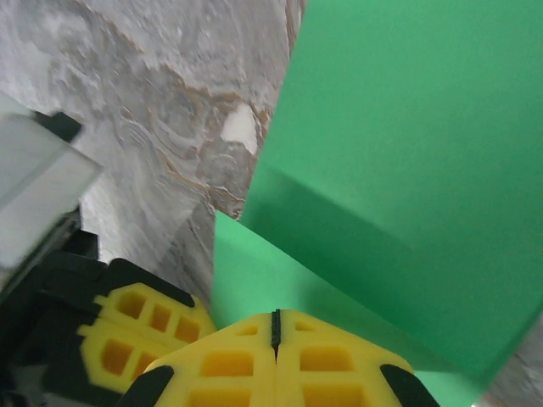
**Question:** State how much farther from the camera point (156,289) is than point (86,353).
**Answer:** 2.9 cm

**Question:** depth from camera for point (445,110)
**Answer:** 9.0 cm

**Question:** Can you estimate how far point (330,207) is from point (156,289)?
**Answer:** 7.9 cm

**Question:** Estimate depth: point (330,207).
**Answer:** 11.3 cm

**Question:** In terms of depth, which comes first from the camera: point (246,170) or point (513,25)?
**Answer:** point (513,25)

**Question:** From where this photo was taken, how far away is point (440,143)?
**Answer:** 9.1 cm

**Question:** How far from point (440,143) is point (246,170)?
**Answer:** 7.3 cm

